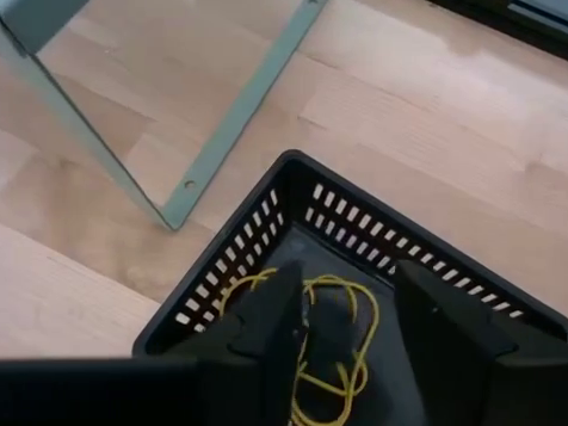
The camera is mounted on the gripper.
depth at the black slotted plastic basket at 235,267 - 7.5 in.
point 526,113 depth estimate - 10.4 in.
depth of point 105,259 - 8.7 in.
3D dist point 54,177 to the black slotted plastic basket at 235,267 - 5.0 in.
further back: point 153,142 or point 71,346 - Point 153,142.
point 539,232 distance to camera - 9.2 in.
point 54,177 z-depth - 9.3 in.
